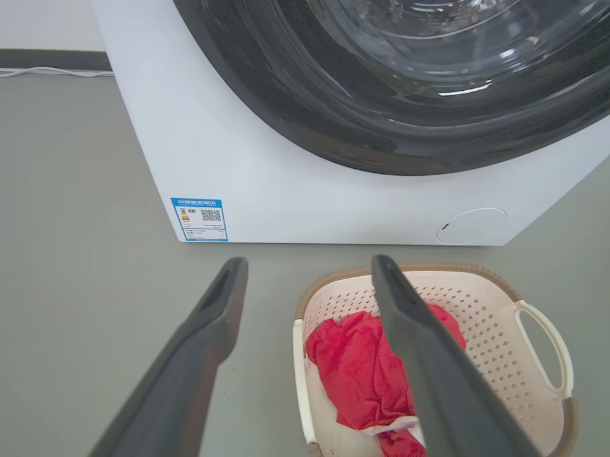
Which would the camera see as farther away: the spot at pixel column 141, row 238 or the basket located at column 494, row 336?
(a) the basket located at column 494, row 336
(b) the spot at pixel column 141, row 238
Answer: (b)
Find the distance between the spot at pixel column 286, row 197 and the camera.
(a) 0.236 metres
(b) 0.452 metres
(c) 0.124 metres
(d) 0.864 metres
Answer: (b)
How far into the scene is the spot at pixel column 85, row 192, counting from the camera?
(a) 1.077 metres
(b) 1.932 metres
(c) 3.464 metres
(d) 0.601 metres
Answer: (d)
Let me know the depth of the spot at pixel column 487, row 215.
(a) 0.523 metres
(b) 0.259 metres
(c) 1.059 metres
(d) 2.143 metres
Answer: (a)
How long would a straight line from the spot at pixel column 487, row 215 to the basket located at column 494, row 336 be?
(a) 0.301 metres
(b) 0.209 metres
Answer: (b)
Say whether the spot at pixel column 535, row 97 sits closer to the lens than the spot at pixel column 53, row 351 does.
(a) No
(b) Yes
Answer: (b)
